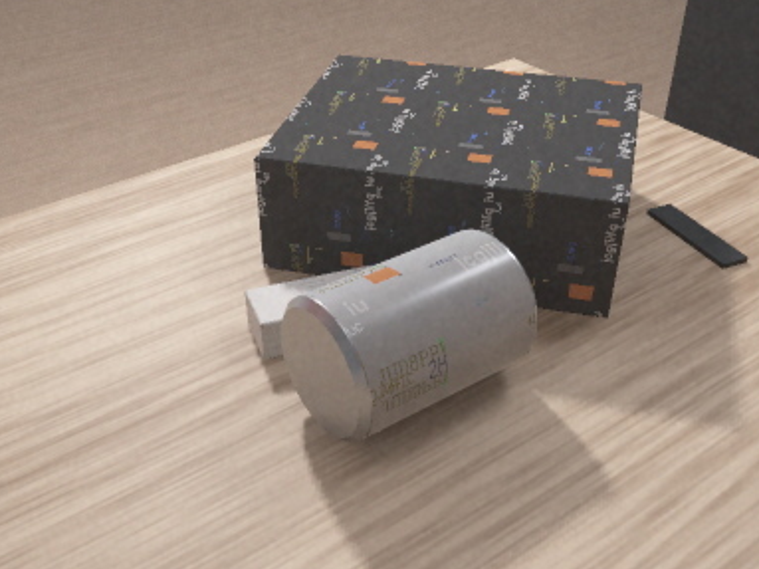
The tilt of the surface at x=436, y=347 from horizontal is 65 deg.
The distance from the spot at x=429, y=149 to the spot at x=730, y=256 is 20 centimetres.
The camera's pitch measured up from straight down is 56 deg.
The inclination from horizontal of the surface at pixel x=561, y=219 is 90 deg.
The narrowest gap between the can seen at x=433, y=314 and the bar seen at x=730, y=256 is 17 centimetres.
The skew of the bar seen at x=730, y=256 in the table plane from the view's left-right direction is 65 deg.
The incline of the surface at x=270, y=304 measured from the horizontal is 0 deg.
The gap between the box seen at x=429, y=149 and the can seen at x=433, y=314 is 3 centimetres.
